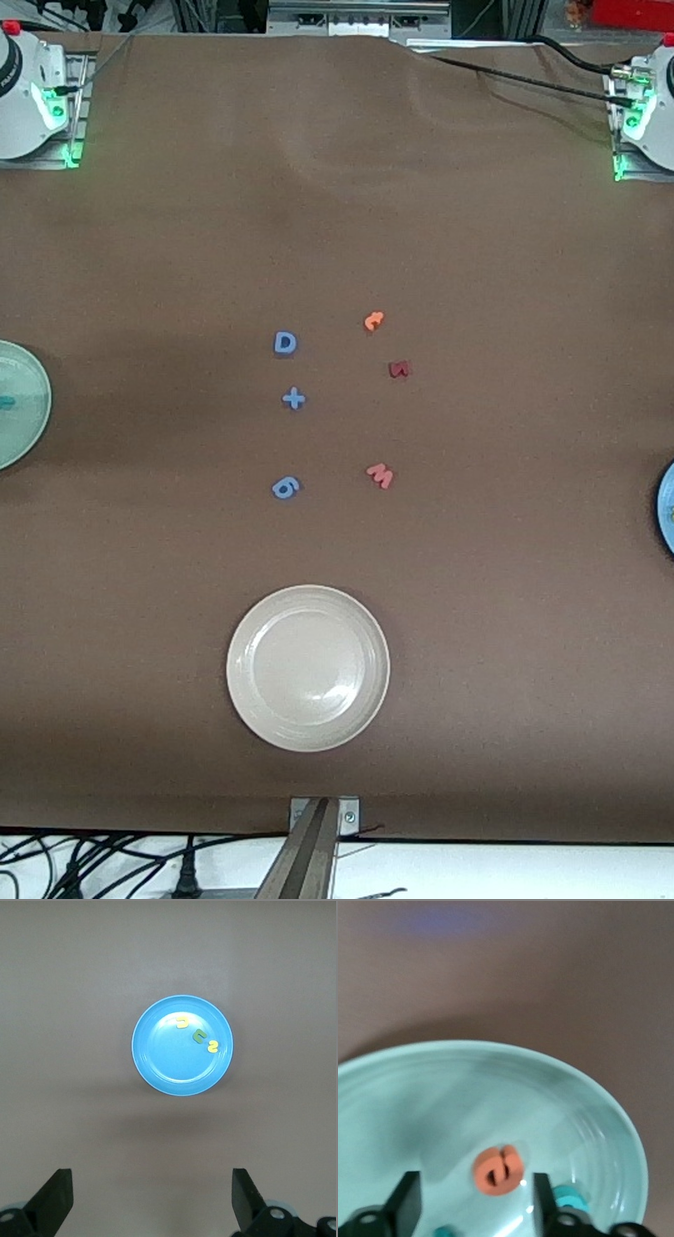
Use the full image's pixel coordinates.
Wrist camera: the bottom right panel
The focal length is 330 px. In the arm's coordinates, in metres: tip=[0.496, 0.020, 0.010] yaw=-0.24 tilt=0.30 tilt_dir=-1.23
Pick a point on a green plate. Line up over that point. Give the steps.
Green plate: pixel (353, 1119)
Spot straight below the gripper: (477, 1187)
Offset right in the image ≈ -0.054 m
Offset up in the image ≈ 0.042 m
Image right, in the arm's axes = (cos(yaw), sin(yaw)) = (cos(-0.24), sin(-0.24)) = (0.971, -0.238)
Image up, in the arm's axes = (-sin(yaw), cos(yaw)) = (0.238, 0.971)
Move = offset right × image right + offset up × image up = -0.054 × (0.971, -0.238) + 0.042 × (0.238, 0.971) = (-0.042, 0.054) m
Target = tip + move = (0.496, 0.020) + (-0.042, 0.054) = (0.454, 0.074) m
Length of the move = √((-0.042)² + 0.054²) = 0.068 m
Already lined up (within 0.02 m)? 0.068 ≥ 0.02, so no
